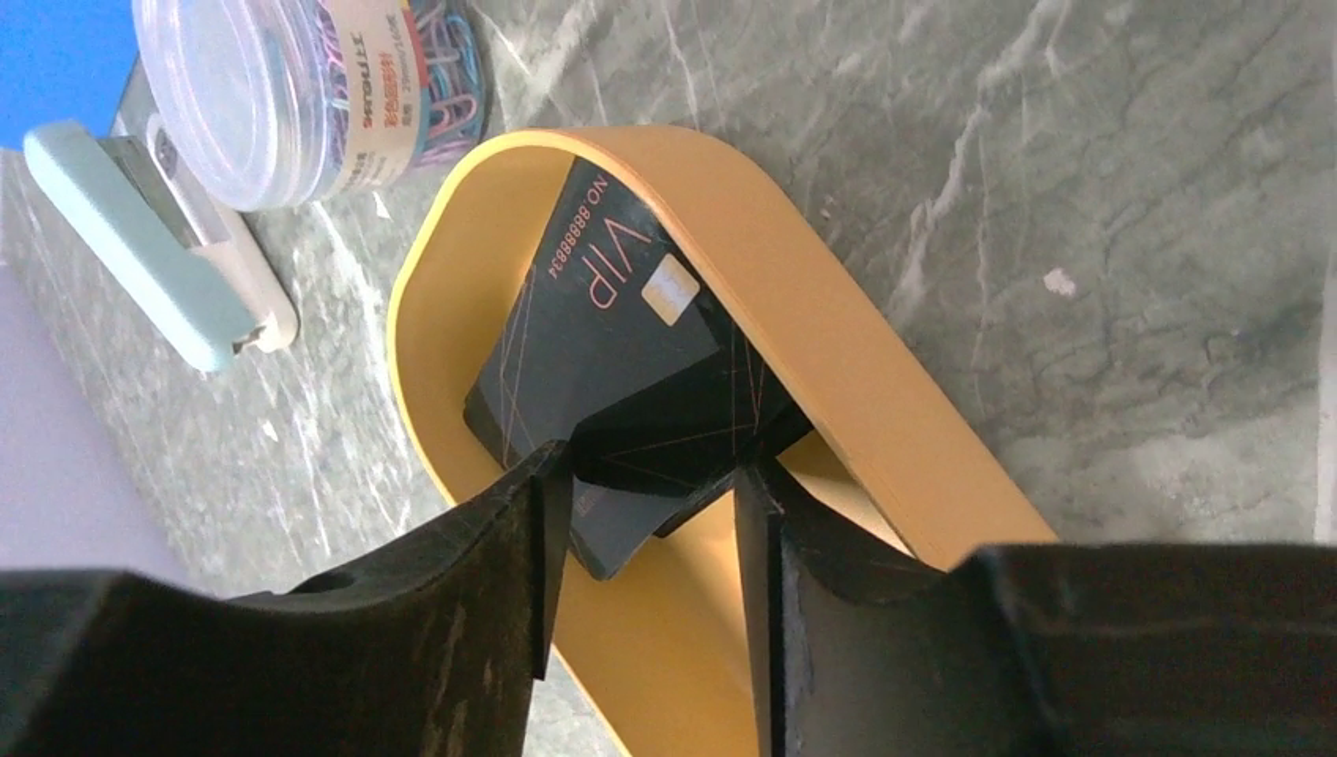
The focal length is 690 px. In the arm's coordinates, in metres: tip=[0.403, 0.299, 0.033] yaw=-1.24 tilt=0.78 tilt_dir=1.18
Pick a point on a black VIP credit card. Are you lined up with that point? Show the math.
Black VIP credit card: at (625, 371)
Where the gripper would land if lowered vertically: (654, 461)
Gap right in the picture ≈ -0.002 m
Gap up in the picture ≈ 0.023 m
Picture right, in the arm's axes = (cos(yaw), sin(yaw)) = (cos(-1.24), sin(-1.24)) = (0.325, -0.946)
Picture up, in the arm's axes = (-sin(yaw), cos(yaw)) = (0.946, 0.325)
Move = gap right × picture right + gap up × picture up = -0.002 × (0.325, -0.946) + 0.023 × (0.946, 0.325) = (0.021, 0.009) m
Goal = tip + move = (0.403, 0.299) + (0.021, 0.009) = (0.424, 0.308) m
Distance to move = √(0.021² + 0.009²) = 0.023 m
Lined up (within 0.02 m)? 0.023 ≥ 0.02, so no
